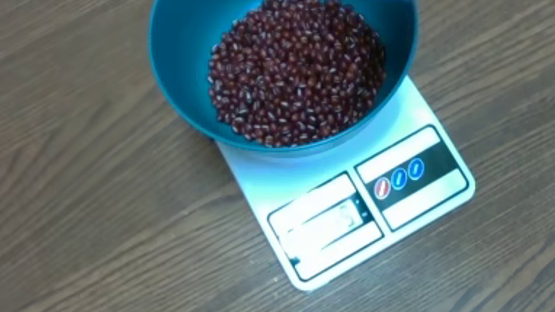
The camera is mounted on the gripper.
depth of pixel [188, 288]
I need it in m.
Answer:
0.356
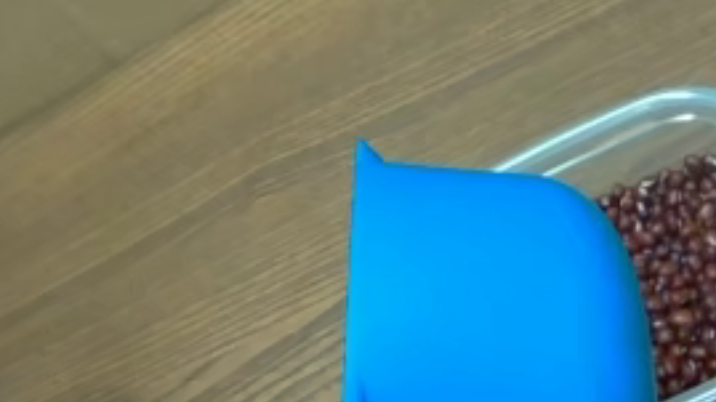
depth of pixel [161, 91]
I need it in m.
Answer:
0.564
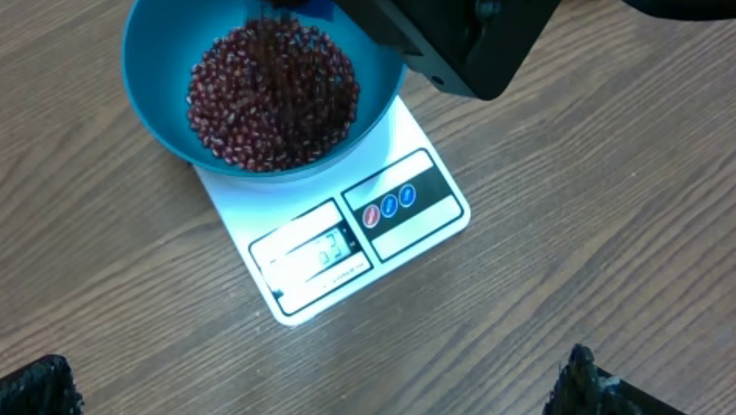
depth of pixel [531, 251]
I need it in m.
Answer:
0.361
